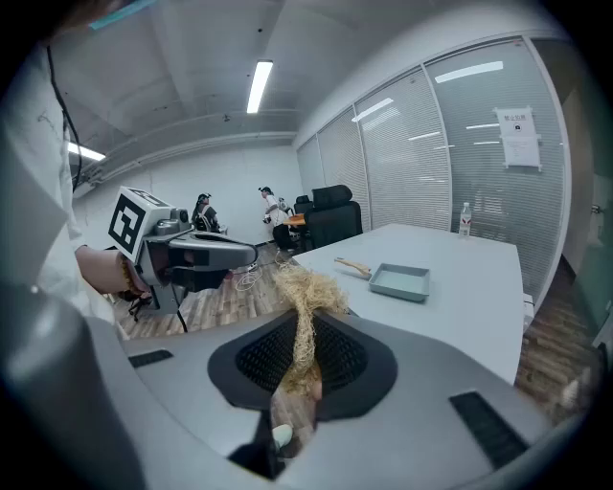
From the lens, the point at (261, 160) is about 299.3 cm away.
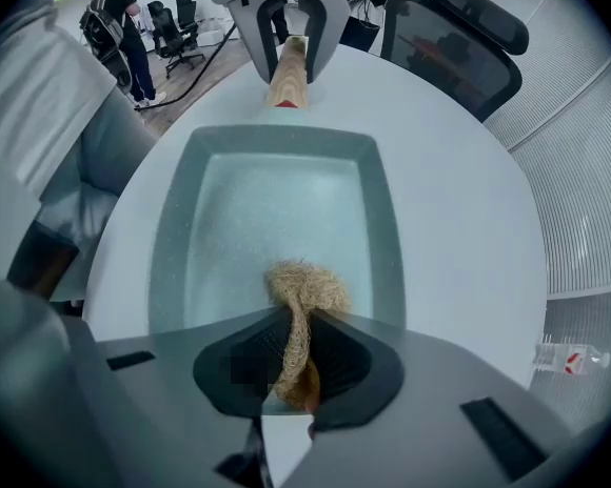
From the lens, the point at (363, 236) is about 12.4 cm away.
